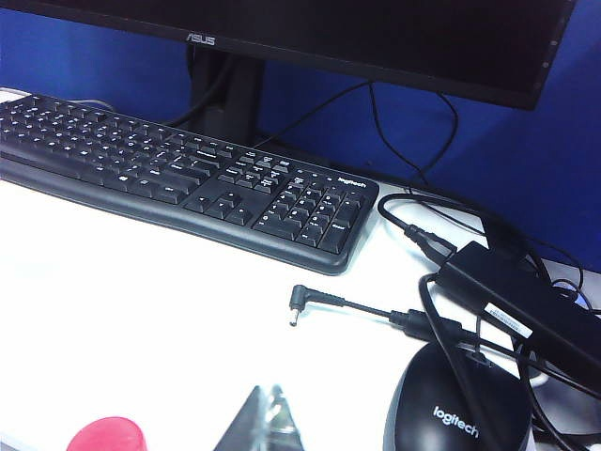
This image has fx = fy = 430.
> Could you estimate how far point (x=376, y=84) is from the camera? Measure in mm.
531 mm
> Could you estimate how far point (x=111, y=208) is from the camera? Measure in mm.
366 mm
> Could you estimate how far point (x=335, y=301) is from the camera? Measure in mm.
293 mm
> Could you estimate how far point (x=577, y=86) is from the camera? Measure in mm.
475 mm
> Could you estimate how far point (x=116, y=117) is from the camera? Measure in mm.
478 mm
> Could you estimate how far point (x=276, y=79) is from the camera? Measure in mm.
560 mm
